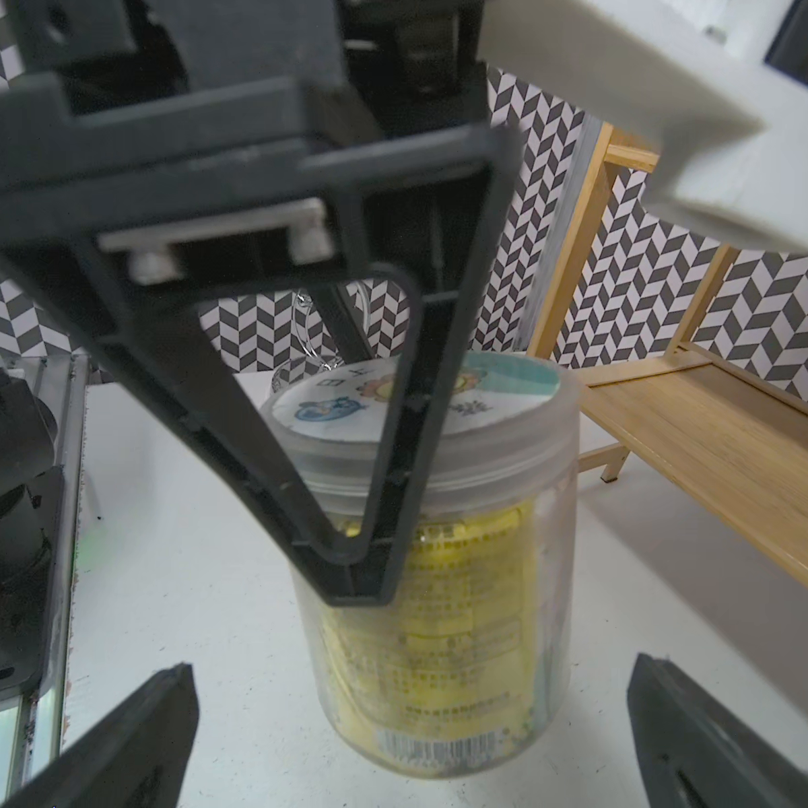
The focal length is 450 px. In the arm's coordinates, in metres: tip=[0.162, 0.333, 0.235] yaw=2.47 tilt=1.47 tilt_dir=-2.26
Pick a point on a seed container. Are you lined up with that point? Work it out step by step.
Seed container: at (458, 629)
Going straight down, the gripper lands at: (389, 682)
Gap right in the image ≈ 0.014 m
Gap up in the image ≈ 0.007 m
Image right, in the arm's axes = (cos(yaw), sin(yaw)) = (cos(2.47), sin(2.47)) = (-0.783, 0.622)
Image up, in the arm's axes = (-sin(yaw), cos(yaw)) = (-0.622, -0.783)
Move = gap right · image right + gap up · image up = 0.014 · (-0.783, 0.622) + 0.007 · (-0.622, -0.783) = (-0.015, 0.003) m
New position = tip + move = (0.162, 0.333) + (-0.015, 0.003) = (0.147, 0.336) m
Distance to move = √((-0.015)² + 0.003²) = 0.015 m
Lined up (within 0.02 m)? 0.015 < 0.02, so yes
